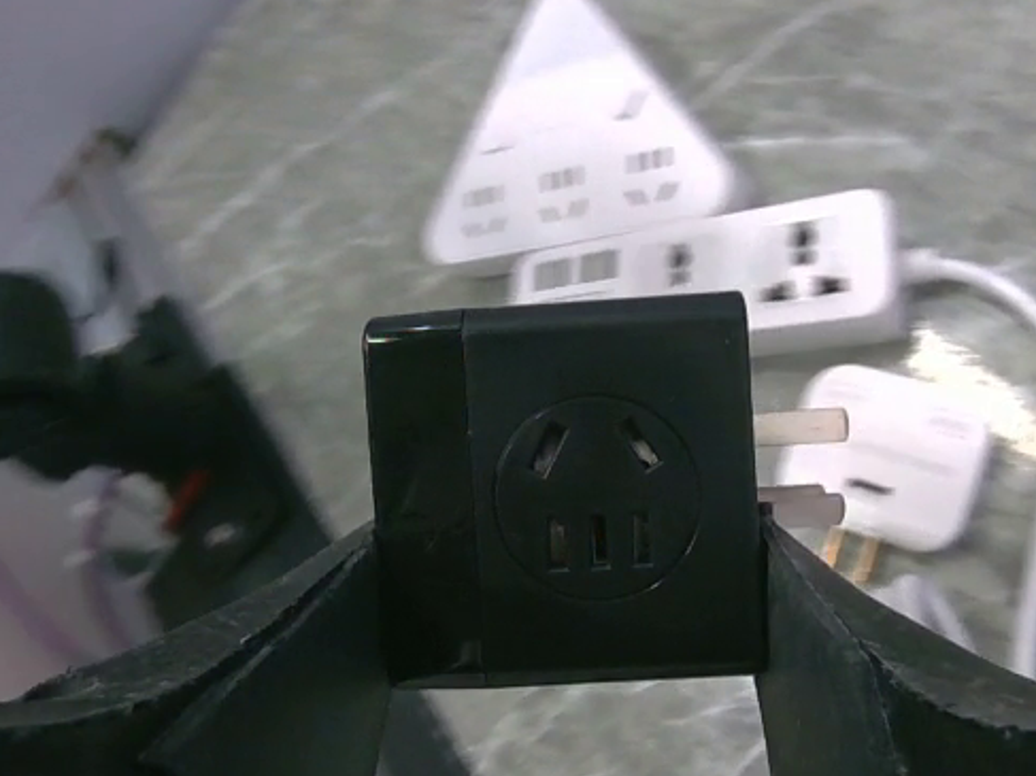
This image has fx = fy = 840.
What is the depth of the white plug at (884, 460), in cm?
29.2
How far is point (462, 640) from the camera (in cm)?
12.7
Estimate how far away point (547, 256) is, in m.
0.360
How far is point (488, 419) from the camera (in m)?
0.128
